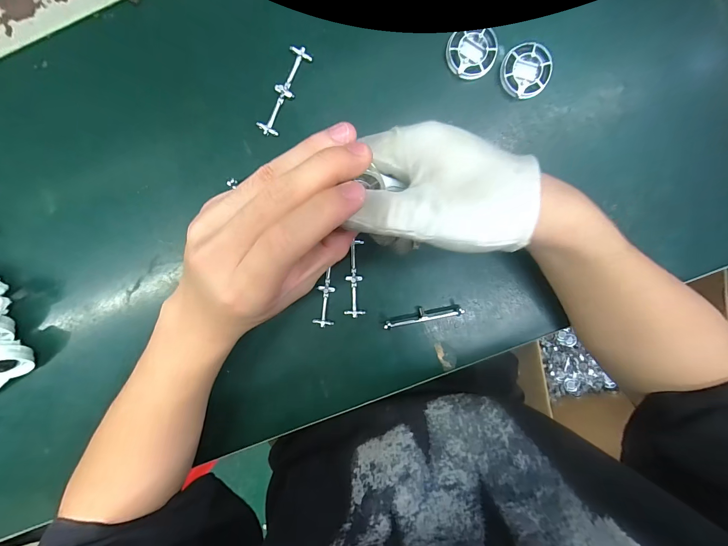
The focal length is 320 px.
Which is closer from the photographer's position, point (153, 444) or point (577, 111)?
point (153, 444)

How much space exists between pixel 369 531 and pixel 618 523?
0.20 m

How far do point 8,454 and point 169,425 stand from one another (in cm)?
25.2

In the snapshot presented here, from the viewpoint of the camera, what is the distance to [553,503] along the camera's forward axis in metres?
0.24

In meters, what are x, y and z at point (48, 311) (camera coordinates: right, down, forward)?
(-0.302, 0.037, 0.304)

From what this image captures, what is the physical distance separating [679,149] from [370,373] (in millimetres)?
337

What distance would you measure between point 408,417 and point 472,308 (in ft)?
0.50

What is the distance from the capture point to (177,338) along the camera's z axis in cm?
21.6

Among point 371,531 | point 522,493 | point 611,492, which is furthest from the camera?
point 371,531

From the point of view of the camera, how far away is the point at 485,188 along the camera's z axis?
0.17 m

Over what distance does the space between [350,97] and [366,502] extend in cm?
37.9

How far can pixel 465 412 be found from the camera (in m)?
0.33

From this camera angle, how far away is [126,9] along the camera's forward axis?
25.6 cm

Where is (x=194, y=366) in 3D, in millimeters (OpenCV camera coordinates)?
(-119, 66, 223)

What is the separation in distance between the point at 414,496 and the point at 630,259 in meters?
0.27

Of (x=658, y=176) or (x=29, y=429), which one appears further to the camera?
(x=29, y=429)

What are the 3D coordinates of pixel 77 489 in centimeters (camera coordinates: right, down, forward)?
(-21.9, 16.6, 24.3)

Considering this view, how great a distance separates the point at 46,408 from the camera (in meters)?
0.32

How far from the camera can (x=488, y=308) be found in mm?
296

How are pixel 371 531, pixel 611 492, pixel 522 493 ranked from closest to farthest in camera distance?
1. pixel 611 492
2. pixel 522 493
3. pixel 371 531

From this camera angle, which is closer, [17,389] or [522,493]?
[522,493]

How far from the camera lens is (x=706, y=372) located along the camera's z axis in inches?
9.26

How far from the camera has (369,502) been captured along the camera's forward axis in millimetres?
315
